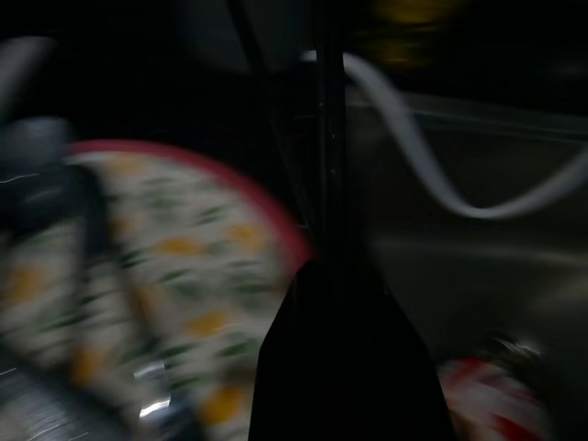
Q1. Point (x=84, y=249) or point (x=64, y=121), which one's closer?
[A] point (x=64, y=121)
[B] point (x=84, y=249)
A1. [B]

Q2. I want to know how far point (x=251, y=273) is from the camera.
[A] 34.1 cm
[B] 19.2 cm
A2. [B]

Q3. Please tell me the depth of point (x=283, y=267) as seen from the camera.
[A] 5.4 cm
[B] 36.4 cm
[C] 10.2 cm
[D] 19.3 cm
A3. [D]

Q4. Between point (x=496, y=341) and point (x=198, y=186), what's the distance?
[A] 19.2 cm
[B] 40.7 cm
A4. [B]

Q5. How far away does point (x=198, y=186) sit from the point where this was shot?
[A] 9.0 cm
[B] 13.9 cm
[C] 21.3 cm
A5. [C]

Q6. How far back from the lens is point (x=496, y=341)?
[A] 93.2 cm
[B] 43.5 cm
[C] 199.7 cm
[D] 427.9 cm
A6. [B]

